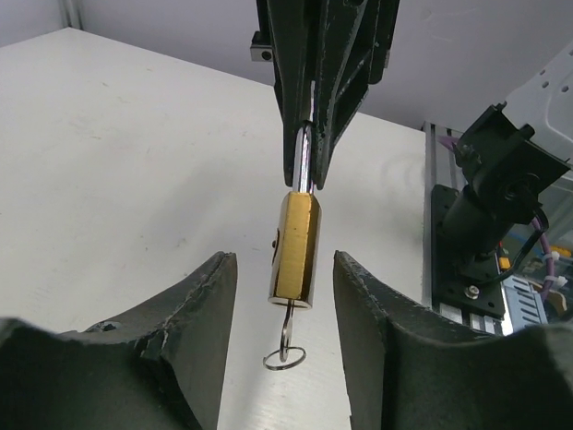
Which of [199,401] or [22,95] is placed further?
[22,95]

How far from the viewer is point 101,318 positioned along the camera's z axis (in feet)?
0.909

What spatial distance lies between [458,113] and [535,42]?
0.143 metres

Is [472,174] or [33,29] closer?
[472,174]

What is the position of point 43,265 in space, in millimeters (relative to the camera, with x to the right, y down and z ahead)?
(-206, 43, 303)

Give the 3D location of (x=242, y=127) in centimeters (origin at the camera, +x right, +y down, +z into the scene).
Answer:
(-6.4, -12.6, 52.4)

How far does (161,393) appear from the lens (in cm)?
6.4

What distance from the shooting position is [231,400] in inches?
9.88

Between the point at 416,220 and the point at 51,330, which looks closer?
the point at 51,330

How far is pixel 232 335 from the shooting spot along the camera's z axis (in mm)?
287

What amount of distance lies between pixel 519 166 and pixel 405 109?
0.377 metres

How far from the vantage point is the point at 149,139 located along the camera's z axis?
1.518ft

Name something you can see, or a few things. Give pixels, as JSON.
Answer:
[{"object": "key", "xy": [285, 336]}]

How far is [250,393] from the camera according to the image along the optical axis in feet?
0.842

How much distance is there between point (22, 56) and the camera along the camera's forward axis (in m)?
0.568

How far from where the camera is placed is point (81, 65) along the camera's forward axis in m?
0.582

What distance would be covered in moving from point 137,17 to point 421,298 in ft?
2.318

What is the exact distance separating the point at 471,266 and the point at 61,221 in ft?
1.356
